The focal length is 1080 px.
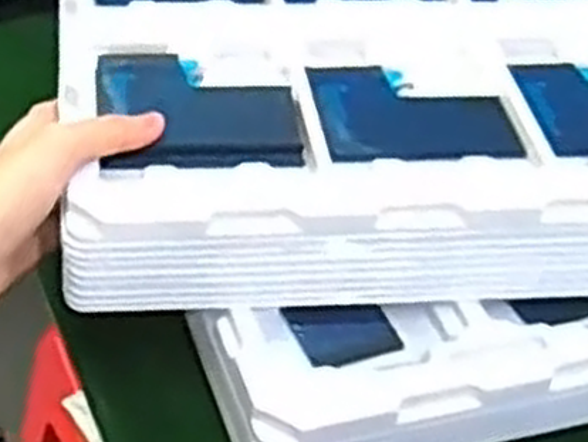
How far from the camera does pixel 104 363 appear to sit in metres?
0.493

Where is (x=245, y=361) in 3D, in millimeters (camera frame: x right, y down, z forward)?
(-21, 59, 468)

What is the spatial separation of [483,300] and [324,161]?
9.6 cm

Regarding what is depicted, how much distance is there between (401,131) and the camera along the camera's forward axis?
513 mm

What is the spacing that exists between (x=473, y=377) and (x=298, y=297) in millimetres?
81

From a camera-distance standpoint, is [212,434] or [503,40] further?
[503,40]

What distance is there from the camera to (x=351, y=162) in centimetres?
49.1

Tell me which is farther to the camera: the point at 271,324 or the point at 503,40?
the point at 503,40

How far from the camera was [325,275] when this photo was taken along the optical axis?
483 millimetres

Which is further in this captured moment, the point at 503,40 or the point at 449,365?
the point at 503,40

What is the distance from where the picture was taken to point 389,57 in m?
0.550

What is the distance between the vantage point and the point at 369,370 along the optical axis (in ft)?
1.560

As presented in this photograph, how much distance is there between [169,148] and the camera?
1.581 ft

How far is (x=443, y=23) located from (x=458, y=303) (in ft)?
0.527

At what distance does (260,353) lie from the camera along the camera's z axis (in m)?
0.474

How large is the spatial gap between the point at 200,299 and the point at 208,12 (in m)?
0.167

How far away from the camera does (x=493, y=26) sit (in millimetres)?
580

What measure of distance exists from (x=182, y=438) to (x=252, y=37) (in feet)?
0.666

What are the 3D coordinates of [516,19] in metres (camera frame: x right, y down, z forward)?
(0.119, -0.109, 0.588)

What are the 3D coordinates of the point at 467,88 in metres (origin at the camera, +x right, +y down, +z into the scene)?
(0.085, -0.066, 0.542)

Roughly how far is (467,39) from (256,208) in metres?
0.174
